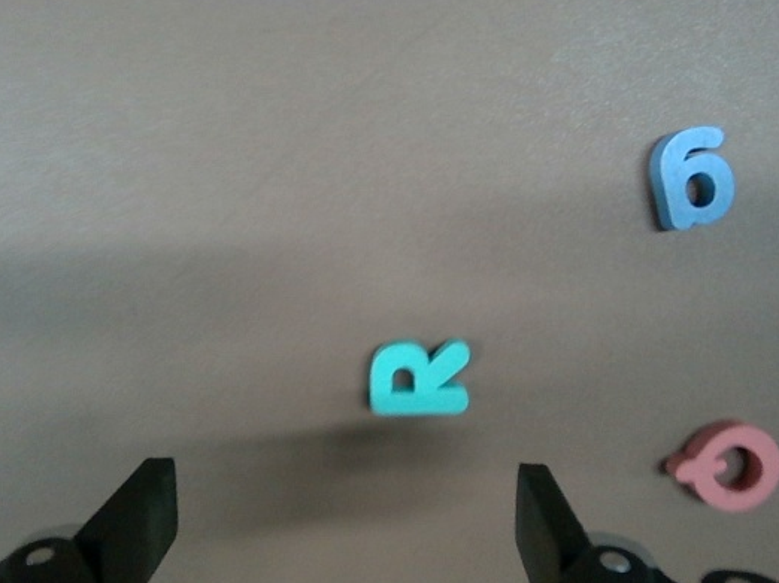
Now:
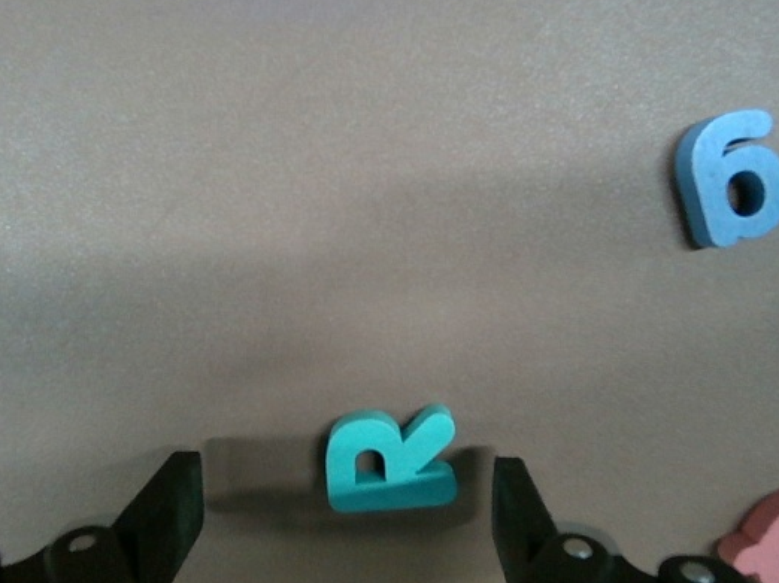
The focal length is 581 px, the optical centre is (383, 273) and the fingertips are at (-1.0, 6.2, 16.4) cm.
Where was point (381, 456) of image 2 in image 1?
[412, 374]
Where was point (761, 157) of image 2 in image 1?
[714, 163]
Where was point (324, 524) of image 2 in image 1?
[361, 429]
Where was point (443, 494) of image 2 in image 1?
[458, 405]
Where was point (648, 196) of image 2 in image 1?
[627, 188]
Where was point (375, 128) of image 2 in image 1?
[422, 126]
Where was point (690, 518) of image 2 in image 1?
[646, 441]
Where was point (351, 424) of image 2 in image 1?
[391, 348]
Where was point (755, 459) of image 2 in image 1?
[699, 397]
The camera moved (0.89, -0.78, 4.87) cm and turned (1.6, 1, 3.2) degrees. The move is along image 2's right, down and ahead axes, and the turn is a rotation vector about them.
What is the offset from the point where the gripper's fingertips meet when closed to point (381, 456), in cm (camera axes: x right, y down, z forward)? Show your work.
Match in image 1: (412, 374)
Lens distortion: small
With the camera's turn undone = (412, 374) rotated by (-1.6, -1, -3.2) degrees = (408, 389)
Shift in y = 389 - 456 = -67 px
Pixels from centre = 389 - 273 = 116 px
Depth = (focal length × move down - pixels from centre × move ahead) / shift = (581 × (-0.78) - 116 × 4.87) / (-67) = (-453.18 - 564.92) / (-67) = -1018.1 / (-67) = 15.2 cm
Right of the camera = (x - centre x) × depth / focal length = (381 - 383) × 15.2 / 581 = -0.1 cm
Down from the camera = (y - centre y) × depth / focal length = (456 - 273) × 15.2 / 581 = 4.8 cm
Offset = (right, down, depth) - fingertips = (-0.1, 4.8, 15.2) - (-1.0, 6.2, 16.4) = (0.9, -1.4, -1.2) cm
Between the fingers? maybe
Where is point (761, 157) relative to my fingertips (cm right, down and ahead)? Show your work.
Match in image 1: (714, 163)
Lens distortion: small
With the camera's turn undone = (714, 163) rotated by (-1.6, -1, -3.2) degrees = (693, 163)
Shift in x = 693 - 761 = -68 px
Pixels from centre = 693 - 383 = 310 px
Depth = (focal length × move right - pixels from centre × move ahead) / shift = (581 × 0.89 - 310 × 4.87) / (-68) = (517.09 - 1509.7) / (-68) = -992.61 / (-68) = 14.6 cm
Right of the camera = (x - centre x) × depth / focal length = (761 - 383) × 14.6 / 581 = 9.5 cm
Down from the camera = (y - centre y) × depth / focal length = (157 - 273) × 14.6 / 581 = -2.9 cm
Offset = (right, down, depth) - fingertips = (9.5, -2.9, 14.6) - (-1.0, 6.2, 16.4) = (10.5, -9.1, -1.8) cm
Between the fingers? no
